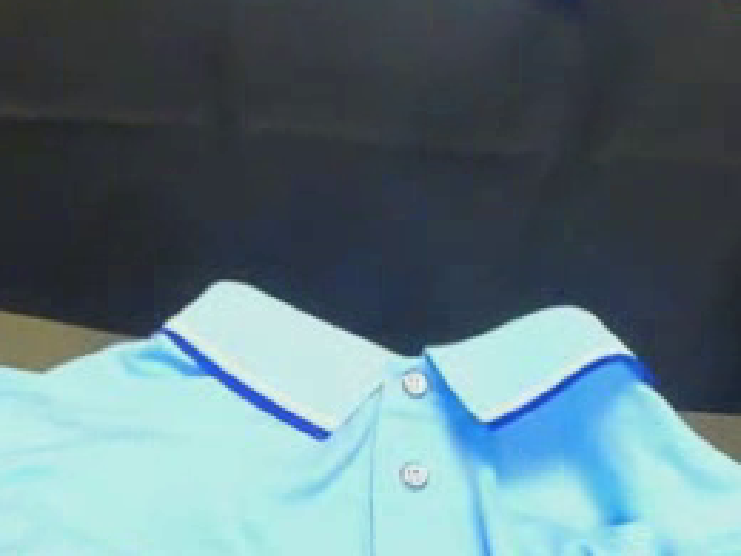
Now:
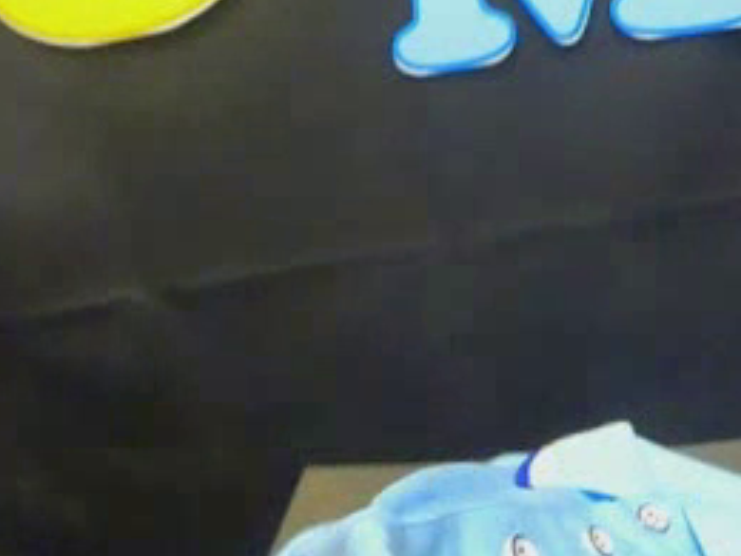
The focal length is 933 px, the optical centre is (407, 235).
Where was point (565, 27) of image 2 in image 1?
out of view
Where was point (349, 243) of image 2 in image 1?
[109, 111]
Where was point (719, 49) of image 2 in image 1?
[536, 3]
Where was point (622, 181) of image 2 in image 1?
[395, 107]
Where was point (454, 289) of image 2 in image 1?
[199, 178]
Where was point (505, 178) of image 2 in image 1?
[280, 79]
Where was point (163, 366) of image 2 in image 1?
out of view
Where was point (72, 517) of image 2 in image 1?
out of view
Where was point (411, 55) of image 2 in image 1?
out of view
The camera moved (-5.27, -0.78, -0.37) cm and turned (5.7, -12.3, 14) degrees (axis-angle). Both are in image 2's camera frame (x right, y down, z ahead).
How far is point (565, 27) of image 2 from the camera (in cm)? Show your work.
Same point in image 1: out of view, so can't triangulate
Depth ≈ 82.6 cm
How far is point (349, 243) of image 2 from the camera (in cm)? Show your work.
Same point in image 1: (109, 111)
Lens distortion: too large to triangulate
Depth ≈ 87.8 cm
